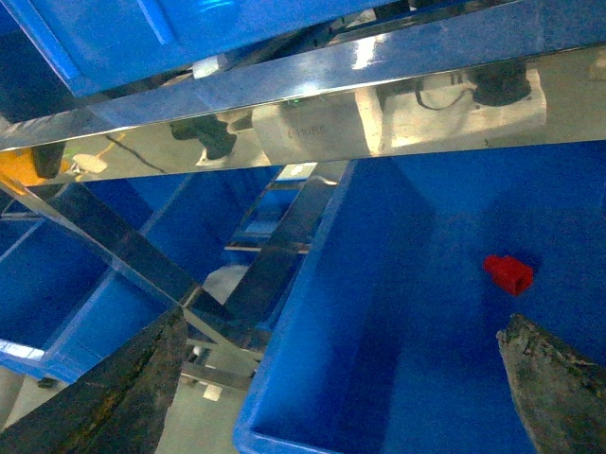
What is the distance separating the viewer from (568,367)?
0.254 feet

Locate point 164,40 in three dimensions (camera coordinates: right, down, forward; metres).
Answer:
(-0.092, -0.123, 0.240)

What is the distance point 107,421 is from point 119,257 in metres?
0.410

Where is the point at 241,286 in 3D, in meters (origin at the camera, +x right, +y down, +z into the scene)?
(-0.114, 0.092, 0.651)

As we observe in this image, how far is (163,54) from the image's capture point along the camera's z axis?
9.84 inches

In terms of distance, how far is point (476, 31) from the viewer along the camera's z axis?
0.477 ft

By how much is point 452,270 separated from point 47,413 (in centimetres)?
56.4

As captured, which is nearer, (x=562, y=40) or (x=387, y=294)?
(x=562, y=40)

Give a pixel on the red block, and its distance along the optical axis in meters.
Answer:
[510, 272], 0.489 meters

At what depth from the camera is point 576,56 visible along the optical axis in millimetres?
119

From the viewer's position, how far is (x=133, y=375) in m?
0.073

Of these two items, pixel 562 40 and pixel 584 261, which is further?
pixel 584 261

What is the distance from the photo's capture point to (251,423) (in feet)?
1.017

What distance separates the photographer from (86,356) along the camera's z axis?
527 mm

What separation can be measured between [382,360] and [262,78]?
405mm

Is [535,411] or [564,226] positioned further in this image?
[564,226]

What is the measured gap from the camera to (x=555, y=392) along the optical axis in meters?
0.078

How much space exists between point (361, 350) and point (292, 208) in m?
0.343

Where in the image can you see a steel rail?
(331, 85)
